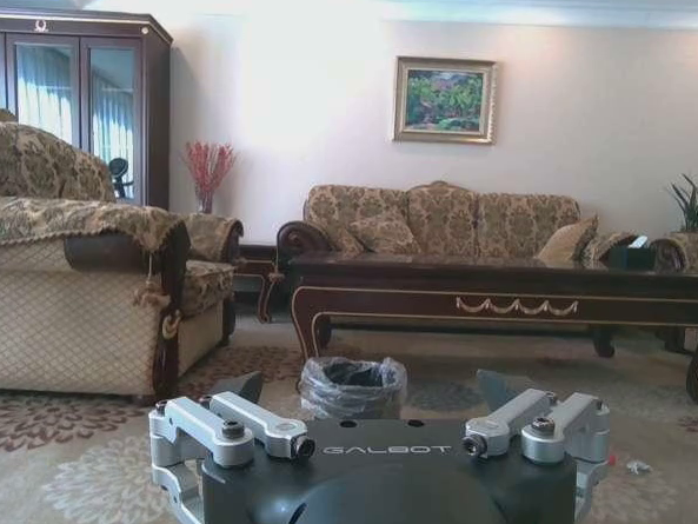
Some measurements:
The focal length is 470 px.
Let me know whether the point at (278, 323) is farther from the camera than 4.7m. No.
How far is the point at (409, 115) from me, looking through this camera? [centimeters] About 371.5cm.
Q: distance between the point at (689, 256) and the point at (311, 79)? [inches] About 111.9in.
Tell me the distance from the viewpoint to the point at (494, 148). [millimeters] About 3730mm.
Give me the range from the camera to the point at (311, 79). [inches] About 145.8in.
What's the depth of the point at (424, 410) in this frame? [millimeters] About 1608mm.
